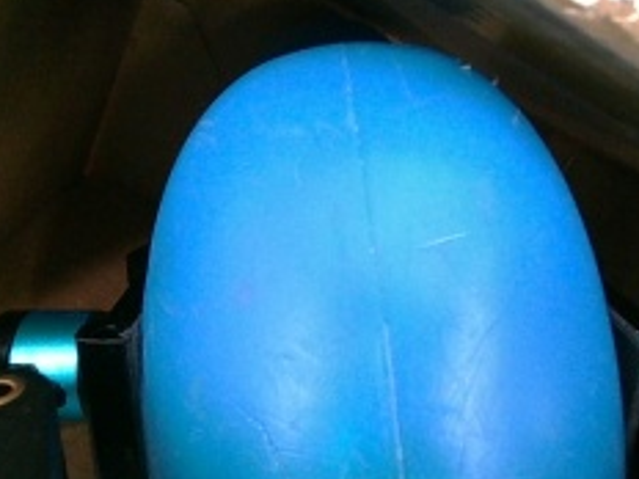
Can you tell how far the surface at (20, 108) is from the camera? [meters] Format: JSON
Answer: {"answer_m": 0.124}
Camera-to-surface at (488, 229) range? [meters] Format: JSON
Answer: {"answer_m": 0.074}
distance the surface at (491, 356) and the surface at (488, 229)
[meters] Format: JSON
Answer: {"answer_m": 0.016}
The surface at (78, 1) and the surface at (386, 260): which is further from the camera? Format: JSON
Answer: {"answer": "surface at (78, 1)"}
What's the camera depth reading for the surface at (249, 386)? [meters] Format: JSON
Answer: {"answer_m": 0.070}
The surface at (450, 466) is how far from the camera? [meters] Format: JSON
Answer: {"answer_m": 0.064}
